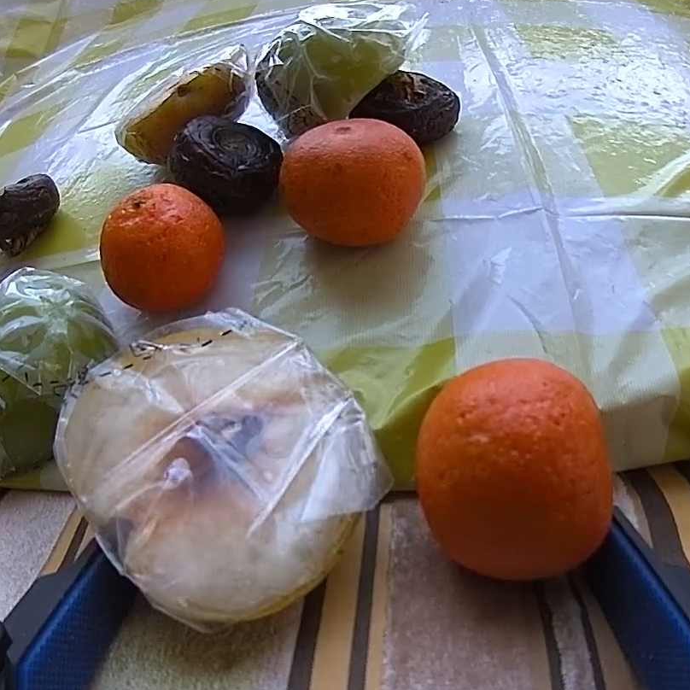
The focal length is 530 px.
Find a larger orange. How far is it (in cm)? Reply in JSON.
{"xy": [353, 183], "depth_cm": 13.2}
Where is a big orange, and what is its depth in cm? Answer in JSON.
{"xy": [514, 469], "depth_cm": 8.4}
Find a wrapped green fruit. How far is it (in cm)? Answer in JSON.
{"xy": [27, 383], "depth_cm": 11.5}
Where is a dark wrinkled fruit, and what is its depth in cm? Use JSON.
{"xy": [16, 225], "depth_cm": 17.2}
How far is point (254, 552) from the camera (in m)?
0.084
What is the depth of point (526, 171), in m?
0.165
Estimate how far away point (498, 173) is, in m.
0.165
